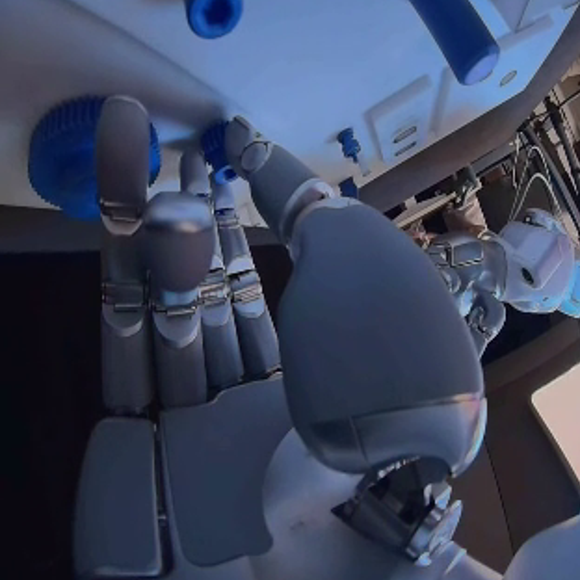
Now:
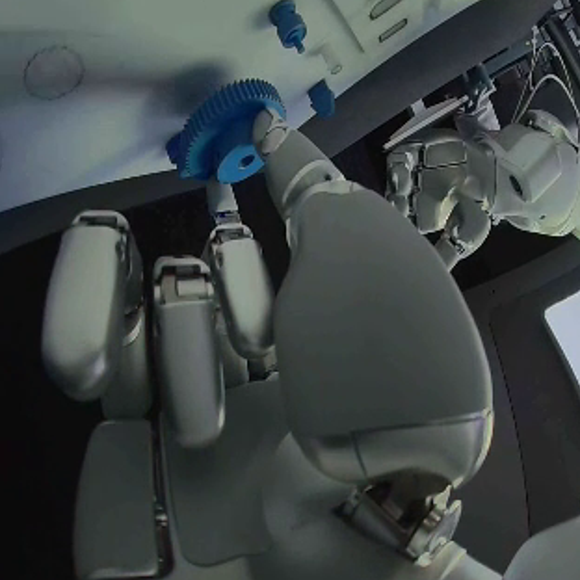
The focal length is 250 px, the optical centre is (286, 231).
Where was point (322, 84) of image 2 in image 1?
[350, 180]
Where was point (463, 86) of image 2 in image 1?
[452, 184]
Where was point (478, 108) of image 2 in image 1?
[465, 204]
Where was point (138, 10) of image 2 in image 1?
[282, 119]
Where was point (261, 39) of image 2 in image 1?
[326, 148]
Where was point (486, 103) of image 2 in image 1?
[472, 199]
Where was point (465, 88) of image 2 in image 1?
[454, 186]
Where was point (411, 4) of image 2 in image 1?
[420, 133]
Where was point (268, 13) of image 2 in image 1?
[337, 136]
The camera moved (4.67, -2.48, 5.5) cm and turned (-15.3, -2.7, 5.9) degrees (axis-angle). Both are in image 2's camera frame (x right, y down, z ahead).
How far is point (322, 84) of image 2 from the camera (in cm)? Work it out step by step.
In image 1: (350, 180)
Lens distortion: too large to triangulate
Depth ≈ 19.7 cm
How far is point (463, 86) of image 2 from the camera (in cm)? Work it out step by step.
In image 1: (452, 184)
Lens distortion: too large to triangulate
Depth ≈ 109.1 cm
